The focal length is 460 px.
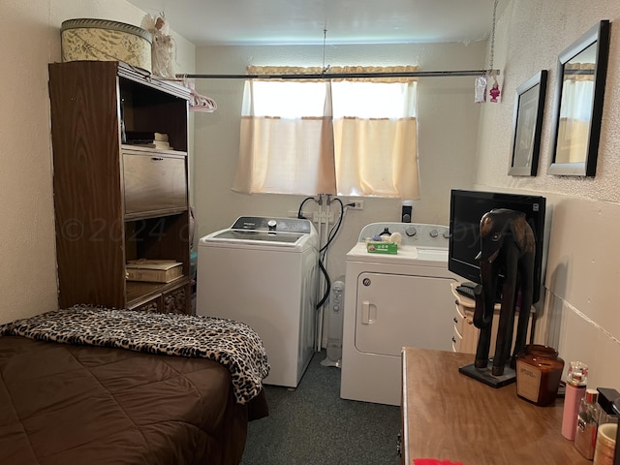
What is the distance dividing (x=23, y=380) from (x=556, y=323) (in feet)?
5.67

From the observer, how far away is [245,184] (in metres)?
3.56

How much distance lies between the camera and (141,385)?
148cm

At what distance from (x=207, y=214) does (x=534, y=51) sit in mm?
2600

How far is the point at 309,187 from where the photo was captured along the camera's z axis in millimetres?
3453

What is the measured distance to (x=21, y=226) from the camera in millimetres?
2025

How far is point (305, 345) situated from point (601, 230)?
2.28 meters

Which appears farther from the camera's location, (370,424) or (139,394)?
(370,424)

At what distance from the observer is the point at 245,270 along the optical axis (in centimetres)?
293

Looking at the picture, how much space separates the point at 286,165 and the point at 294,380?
5.07ft

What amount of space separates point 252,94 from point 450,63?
146 centimetres

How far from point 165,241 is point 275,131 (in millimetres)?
1215

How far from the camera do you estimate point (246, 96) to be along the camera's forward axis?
348cm

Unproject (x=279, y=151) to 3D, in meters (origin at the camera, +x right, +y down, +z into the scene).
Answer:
(-0.23, -0.61, 3.48)

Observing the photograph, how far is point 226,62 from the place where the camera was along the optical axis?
141 inches

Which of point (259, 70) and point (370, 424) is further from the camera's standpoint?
point (259, 70)

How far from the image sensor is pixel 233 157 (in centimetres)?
366

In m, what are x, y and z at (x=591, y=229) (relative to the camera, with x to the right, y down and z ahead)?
(0.79, -0.01, 1.30)

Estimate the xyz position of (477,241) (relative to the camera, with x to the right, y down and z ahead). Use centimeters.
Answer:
(70, 4, 195)

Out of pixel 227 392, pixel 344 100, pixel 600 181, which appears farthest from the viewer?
pixel 344 100

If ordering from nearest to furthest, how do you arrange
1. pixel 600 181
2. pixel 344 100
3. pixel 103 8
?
pixel 600 181 → pixel 103 8 → pixel 344 100

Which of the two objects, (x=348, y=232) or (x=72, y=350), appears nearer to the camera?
(x=72, y=350)

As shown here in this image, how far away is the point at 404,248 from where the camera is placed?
10.2ft
